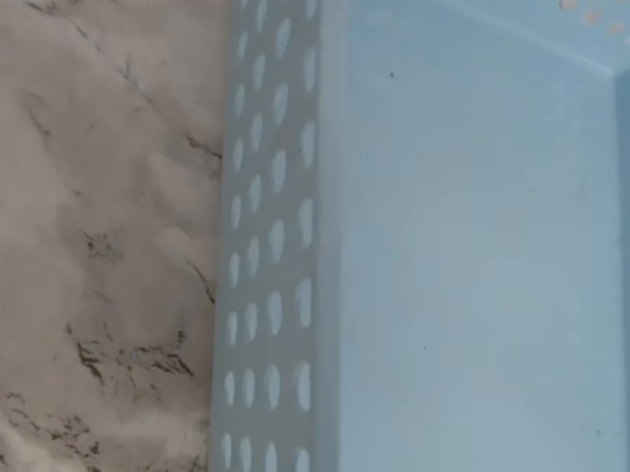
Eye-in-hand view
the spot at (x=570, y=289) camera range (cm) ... 23.1
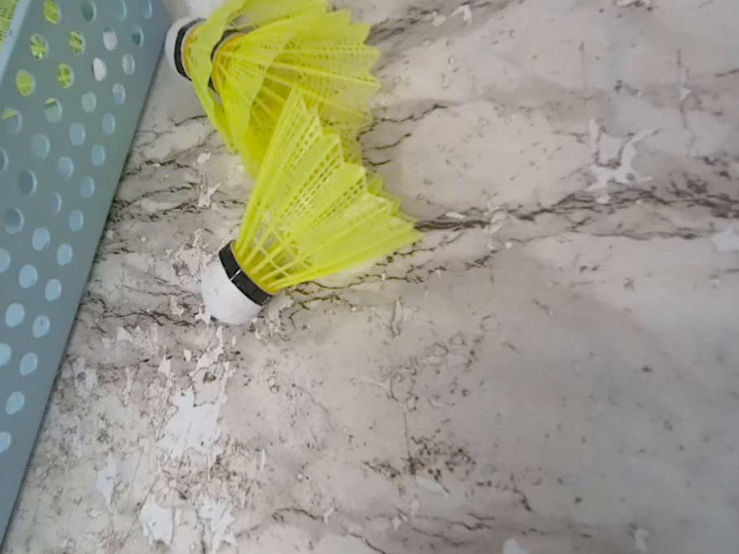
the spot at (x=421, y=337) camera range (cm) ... 20.3
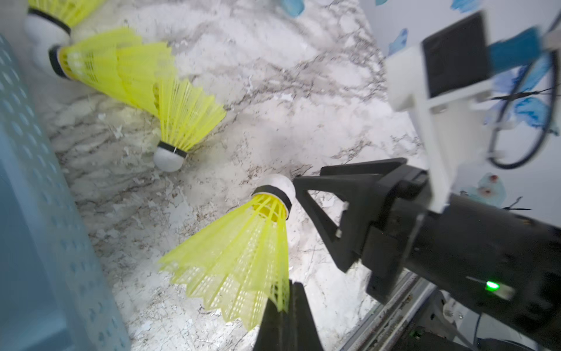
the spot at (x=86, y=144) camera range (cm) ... 17.7
